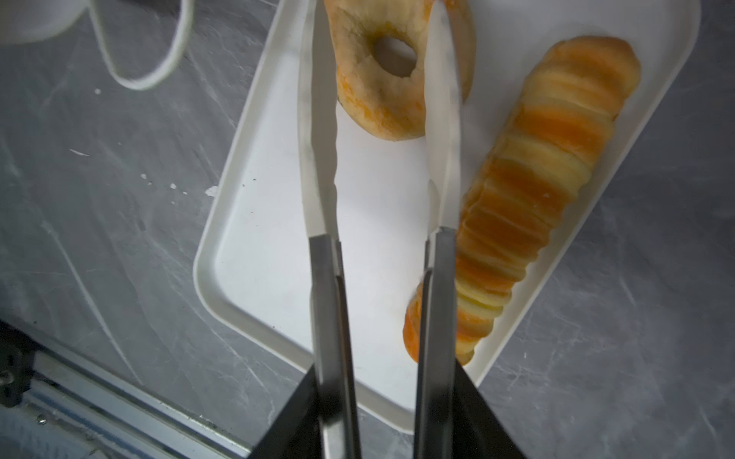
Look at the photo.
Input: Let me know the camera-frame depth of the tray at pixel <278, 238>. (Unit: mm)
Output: 193
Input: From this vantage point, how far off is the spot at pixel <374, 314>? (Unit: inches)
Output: 7.5
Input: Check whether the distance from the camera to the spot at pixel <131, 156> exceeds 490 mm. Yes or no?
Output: No
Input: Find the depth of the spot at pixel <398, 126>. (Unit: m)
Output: 0.143
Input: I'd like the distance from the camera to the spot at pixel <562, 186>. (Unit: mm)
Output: 132
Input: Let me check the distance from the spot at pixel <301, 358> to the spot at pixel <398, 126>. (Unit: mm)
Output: 176
